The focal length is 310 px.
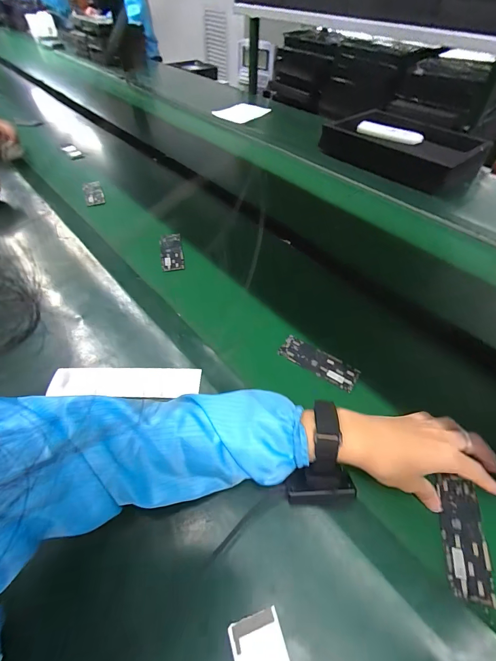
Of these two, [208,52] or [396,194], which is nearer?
[396,194]

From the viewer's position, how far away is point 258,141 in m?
1.081

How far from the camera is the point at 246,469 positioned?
31.1 cm

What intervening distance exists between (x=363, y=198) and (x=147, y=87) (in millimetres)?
1140

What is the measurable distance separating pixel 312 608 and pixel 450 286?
59.0 cm

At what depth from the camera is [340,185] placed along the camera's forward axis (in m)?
0.885

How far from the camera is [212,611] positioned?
0.965 feet

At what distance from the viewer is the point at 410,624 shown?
0.948 ft

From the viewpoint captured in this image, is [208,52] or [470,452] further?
[208,52]

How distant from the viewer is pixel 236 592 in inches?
11.92

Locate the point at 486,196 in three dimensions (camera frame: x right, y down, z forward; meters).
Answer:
(0.678, -0.380, 0.884)

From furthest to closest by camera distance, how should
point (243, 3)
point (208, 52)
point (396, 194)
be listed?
1. point (208, 52)
2. point (243, 3)
3. point (396, 194)

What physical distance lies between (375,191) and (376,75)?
64.0 cm

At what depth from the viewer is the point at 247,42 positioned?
56.69 inches

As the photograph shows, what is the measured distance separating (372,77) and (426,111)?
0.295 meters

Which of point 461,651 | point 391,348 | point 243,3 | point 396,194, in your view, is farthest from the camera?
point 243,3

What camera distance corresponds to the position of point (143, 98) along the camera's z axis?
4.287ft

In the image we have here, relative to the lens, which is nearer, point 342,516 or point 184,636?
point 184,636

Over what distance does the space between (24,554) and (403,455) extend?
1.100 feet

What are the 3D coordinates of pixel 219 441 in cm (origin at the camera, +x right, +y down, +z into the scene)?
(-2.8, 11.1, 31.0)

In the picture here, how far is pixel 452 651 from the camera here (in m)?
0.277

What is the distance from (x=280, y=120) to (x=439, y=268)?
90.1cm

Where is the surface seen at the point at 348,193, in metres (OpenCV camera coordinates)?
(0.283, -0.385, 0.872)
